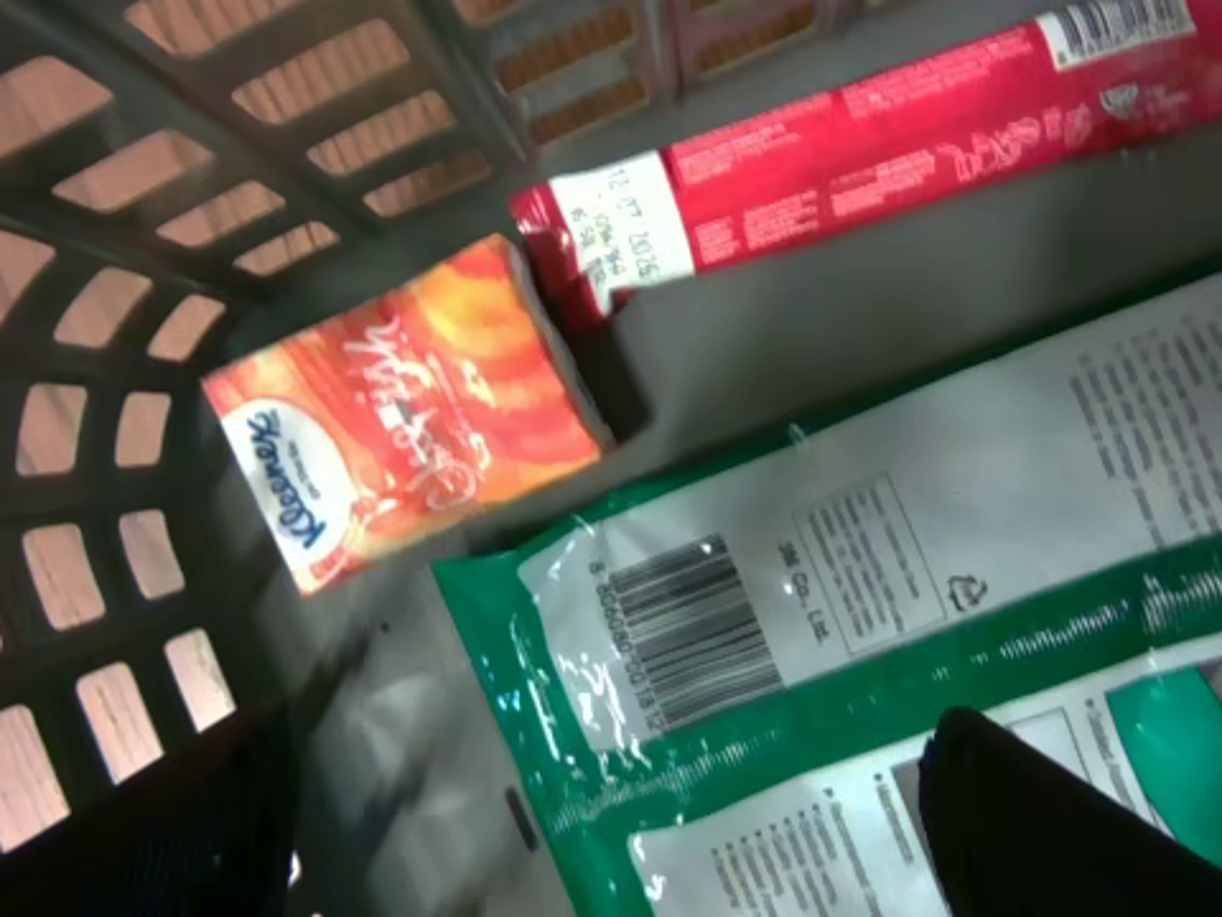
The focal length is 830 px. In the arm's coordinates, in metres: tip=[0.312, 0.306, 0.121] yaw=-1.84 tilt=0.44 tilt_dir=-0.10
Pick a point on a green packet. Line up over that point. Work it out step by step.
Green packet: at (1057, 546)
Going straight down, the gripper lands at: (640, 603)
Error right in the picture ≈ 0.087 m
Error up in the picture ≈ 0.015 m
Picture right, in the arm's axes = (cos(yaw), sin(yaw)) = (cos(-1.84), sin(-1.84)) = (-0.266, -0.964)
Picture up, in the arm's axes = (-sin(yaw), cos(yaw)) = (0.964, -0.266)
Move = error right × picture right + error up × picture up = 0.087 × (-0.266, -0.964) + 0.015 × (0.964, -0.266) = (-0.009, -0.088) m
Target = tip + move = (0.312, 0.306) + (-0.009, -0.088) = (0.303, 0.218) m
Distance to move = √((-0.009)² + (-0.088)²) = 0.088 m
Lined up before moving (within 0.02 m)? 0.088 ≥ 0.02, so no
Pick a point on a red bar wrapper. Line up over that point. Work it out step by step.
Red bar wrapper: at (1113, 72)
Going straight down, the gripper lands at: (640, 603)
Error right in the picture ≈ 0.097 m
Error up in the picture ≈ 0.115 m
Picture right, in the arm's axes = (cos(yaw), sin(yaw)) = (cos(-1.84), sin(-1.84)) = (-0.266, -0.964)
Picture up, in the arm's axes = (-sin(yaw), cos(yaw)) = (0.964, -0.266)
Move = error right × picture right + error up × picture up = 0.097 × (-0.266, -0.964) + 0.115 × (0.964, -0.266) = (0.085, -0.124) m
Target = tip + move = (0.312, 0.306) + (0.085, -0.124) = (0.397, 0.182) m
Distance to move = √(0.085² + (-0.124)²) = 0.150 m
Lined up before moving (within 0.02 m)? 0.150 ≥ 0.02, so no
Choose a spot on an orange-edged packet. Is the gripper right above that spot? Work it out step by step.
Orange-edged packet: at (408, 416)
Going straight down, the gripper lands at: (640, 603)
Error right in the picture ≈ -0.047 m
Error up in the picture ≈ 0.041 m
Picture right, in the arm's axes = (cos(yaw), sin(yaw)) = (cos(-1.84), sin(-1.84)) = (-0.266, -0.964)
Picture up, in the arm's axes = (-sin(yaw), cos(yaw)) = (0.964, -0.266)
Move = error right × picture right + error up × picture up = -0.047 × (-0.266, -0.964) + 0.041 × (0.964, -0.266) = (0.052, 0.034) m
Target = tip + move = (0.312, 0.306) + (0.052, 0.034) = (0.364, 0.340) m
Distance to move = √(0.052² + 0.034²) = 0.062 m
Lined up (within 0.02 m)? 0.062 ≥ 0.02, so no
